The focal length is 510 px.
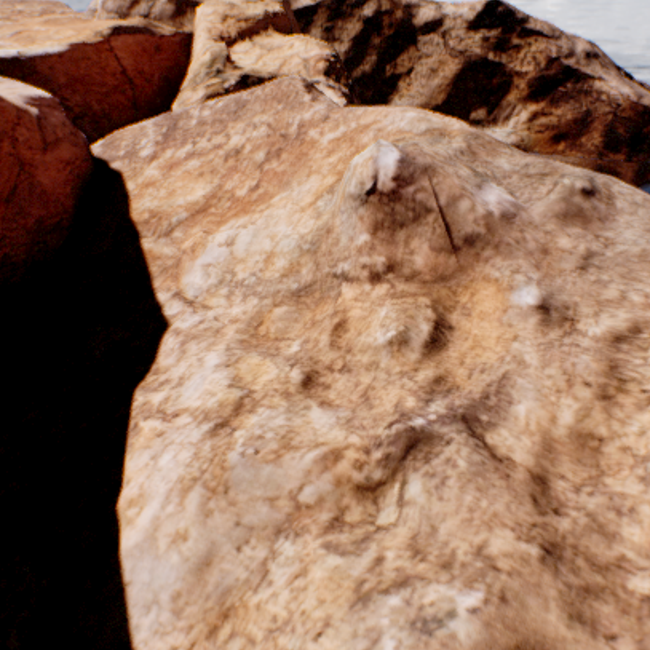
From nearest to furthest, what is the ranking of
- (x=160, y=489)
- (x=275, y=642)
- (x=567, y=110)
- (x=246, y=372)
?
(x=275, y=642) → (x=160, y=489) → (x=246, y=372) → (x=567, y=110)

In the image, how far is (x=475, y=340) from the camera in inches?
446

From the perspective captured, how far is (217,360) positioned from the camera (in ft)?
42.9

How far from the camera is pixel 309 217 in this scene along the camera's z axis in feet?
50.6

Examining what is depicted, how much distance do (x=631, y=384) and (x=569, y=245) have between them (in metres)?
4.15

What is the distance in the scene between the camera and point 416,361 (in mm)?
11271

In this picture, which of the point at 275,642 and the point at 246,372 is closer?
the point at 275,642

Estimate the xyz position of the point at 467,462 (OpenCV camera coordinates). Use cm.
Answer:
(256, 246, 888)

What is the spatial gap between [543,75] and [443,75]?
302 inches

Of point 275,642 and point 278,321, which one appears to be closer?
point 275,642

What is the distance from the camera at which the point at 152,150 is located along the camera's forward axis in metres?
21.1

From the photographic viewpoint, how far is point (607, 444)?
9.05 m

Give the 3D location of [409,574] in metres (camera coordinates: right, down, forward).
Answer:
(1.29, 3.75, 7.51)

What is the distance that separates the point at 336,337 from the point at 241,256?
5193 mm

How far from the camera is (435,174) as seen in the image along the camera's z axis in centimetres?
1299

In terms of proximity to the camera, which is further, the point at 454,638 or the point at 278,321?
the point at 278,321

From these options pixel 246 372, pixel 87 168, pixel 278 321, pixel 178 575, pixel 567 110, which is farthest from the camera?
pixel 567 110

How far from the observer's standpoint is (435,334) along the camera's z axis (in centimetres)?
1165

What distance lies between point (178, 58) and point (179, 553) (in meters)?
32.1

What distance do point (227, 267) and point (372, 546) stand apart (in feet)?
33.2

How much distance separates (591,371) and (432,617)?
239 inches

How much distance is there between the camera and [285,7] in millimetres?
39594

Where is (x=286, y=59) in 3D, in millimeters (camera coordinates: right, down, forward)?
(-2180, -16098, 31807)
